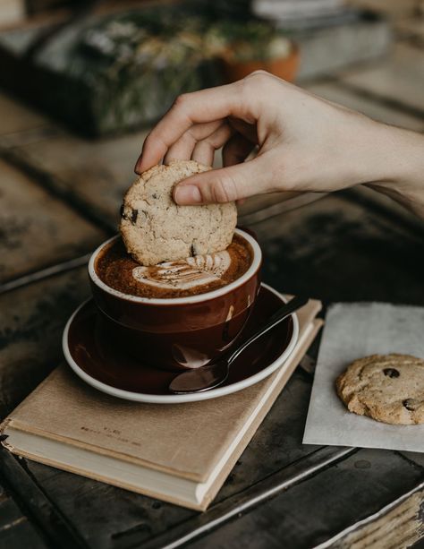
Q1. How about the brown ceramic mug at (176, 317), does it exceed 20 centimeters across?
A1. Nope

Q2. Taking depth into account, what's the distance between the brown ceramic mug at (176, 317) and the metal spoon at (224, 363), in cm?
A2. Estimated: 5.1 centimeters.

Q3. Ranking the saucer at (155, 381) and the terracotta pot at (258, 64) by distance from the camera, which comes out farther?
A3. I think the terracotta pot.

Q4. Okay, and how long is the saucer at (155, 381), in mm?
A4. I'd put the saucer at (155, 381) at 149 millimeters.

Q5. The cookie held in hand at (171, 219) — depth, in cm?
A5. About 68.2 centimeters.

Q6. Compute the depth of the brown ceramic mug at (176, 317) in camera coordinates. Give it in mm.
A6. Close to 645 millimeters.

